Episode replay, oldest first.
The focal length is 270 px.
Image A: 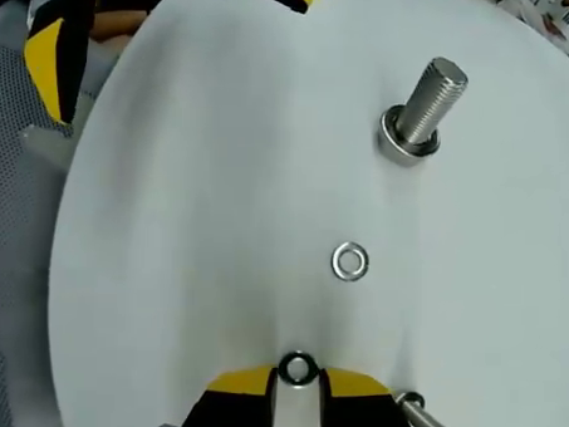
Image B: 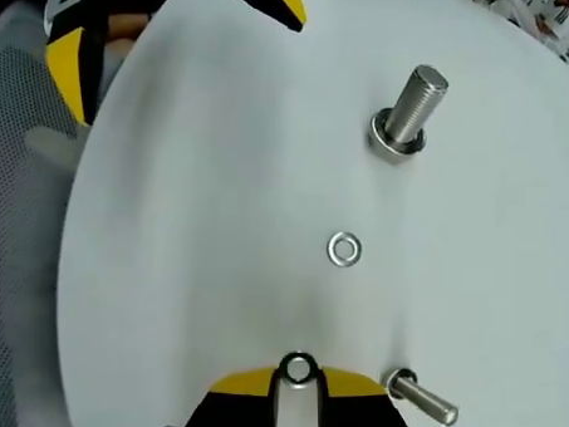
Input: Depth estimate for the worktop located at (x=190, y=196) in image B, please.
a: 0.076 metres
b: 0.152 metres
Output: b: 0.152 metres
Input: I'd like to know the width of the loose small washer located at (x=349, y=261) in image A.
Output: 0.019 metres
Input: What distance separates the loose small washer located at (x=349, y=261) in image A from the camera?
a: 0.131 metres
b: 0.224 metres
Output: a: 0.131 metres
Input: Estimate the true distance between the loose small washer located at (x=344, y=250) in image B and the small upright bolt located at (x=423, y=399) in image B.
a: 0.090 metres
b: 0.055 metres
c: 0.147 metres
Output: a: 0.090 metres
